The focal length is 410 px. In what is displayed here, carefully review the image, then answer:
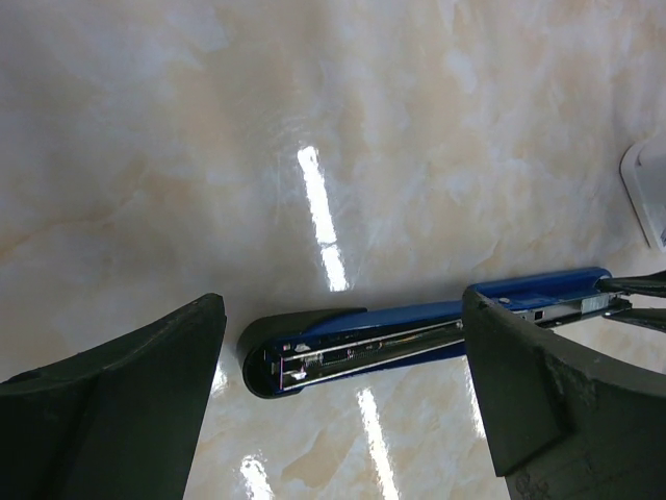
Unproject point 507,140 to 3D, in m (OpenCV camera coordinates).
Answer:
(0.097, -0.063, 0.232)

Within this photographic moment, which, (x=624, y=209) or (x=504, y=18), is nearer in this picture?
(x=504, y=18)

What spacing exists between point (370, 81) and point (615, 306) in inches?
9.09

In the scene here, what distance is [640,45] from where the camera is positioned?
0.913 ft

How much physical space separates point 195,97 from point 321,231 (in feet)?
0.245

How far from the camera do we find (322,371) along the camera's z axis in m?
0.161

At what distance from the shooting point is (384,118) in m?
0.189

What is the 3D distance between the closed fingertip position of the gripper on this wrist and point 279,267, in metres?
0.041

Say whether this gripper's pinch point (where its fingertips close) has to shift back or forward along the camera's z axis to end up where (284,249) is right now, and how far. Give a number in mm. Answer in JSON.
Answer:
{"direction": "forward", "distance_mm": 28}

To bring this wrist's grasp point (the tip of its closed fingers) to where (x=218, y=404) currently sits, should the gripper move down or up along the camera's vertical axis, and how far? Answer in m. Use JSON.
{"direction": "down", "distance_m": 0.048}

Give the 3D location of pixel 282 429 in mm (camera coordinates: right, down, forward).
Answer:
(-27, 86, 194)

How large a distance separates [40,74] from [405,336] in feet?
0.541

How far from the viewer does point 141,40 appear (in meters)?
0.137

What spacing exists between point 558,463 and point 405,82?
165mm

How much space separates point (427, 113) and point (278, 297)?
0.378ft

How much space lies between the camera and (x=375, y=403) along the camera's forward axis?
220mm

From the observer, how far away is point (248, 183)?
164 mm

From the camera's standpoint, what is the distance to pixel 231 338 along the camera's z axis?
0.567ft

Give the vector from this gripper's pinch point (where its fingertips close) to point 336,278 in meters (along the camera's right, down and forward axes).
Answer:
(-0.002, -0.006, 0.044)

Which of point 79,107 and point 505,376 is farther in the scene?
point 79,107

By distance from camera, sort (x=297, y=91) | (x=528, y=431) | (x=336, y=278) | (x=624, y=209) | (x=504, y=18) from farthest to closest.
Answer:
(x=624, y=209) > (x=504, y=18) > (x=336, y=278) > (x=297, y=91) > (x=528, y=431)

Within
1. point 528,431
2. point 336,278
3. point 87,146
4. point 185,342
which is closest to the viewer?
point 528,431

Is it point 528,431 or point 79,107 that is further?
point 79,107

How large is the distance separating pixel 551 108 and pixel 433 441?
0.708 ft

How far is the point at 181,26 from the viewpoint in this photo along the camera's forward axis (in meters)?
0.142

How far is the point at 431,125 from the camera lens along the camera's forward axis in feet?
0.668

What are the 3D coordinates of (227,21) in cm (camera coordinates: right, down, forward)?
(-4.1, -8.5, 14.9)
